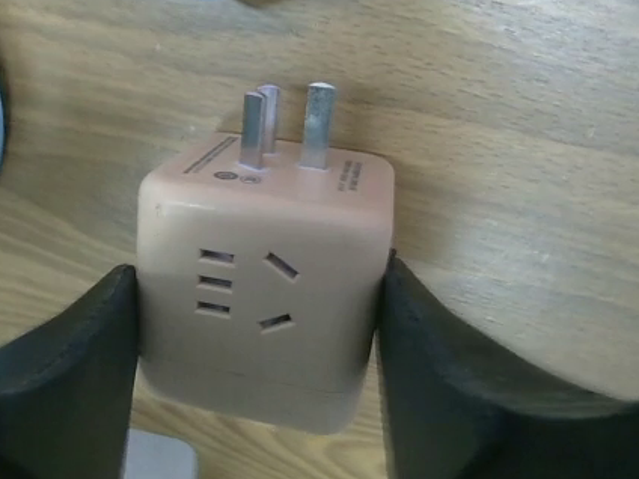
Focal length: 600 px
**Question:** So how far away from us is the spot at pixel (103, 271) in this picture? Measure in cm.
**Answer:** 20.0 cm

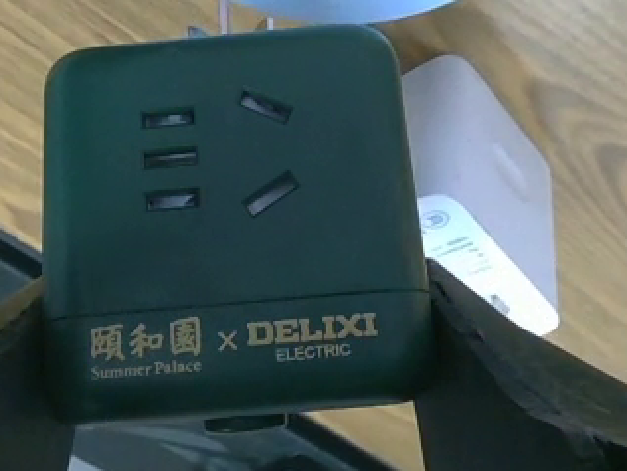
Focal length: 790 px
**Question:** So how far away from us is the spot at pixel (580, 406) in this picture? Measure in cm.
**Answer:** 8.1 cm

